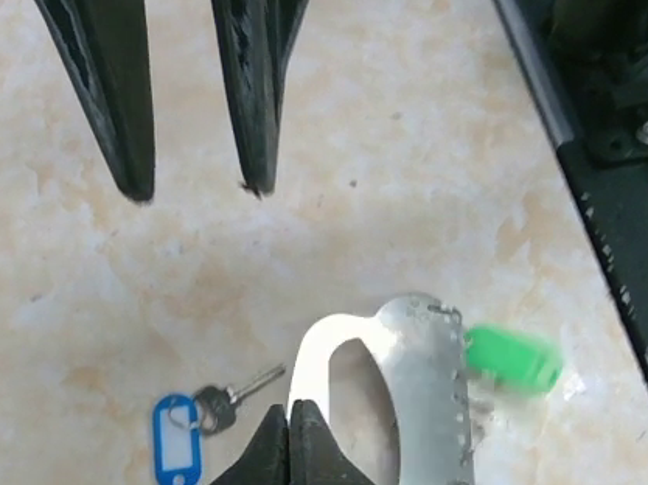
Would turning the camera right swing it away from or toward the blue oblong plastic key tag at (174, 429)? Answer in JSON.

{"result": "away from"}

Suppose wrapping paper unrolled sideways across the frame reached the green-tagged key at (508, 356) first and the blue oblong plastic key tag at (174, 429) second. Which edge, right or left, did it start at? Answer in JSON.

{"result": "right"}

